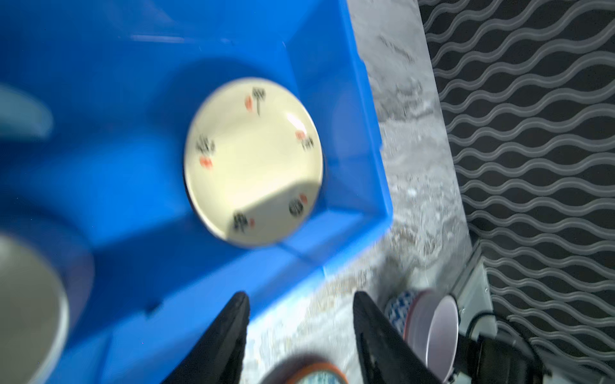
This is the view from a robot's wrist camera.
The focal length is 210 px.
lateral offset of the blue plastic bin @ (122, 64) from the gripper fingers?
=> Left 0.151 m
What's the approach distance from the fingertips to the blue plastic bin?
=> Approximately 0.146 m
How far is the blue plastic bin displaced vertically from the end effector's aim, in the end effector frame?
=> Up 0.088 m
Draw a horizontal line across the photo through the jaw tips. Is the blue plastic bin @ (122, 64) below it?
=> No
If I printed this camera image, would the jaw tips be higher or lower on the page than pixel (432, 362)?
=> Higher
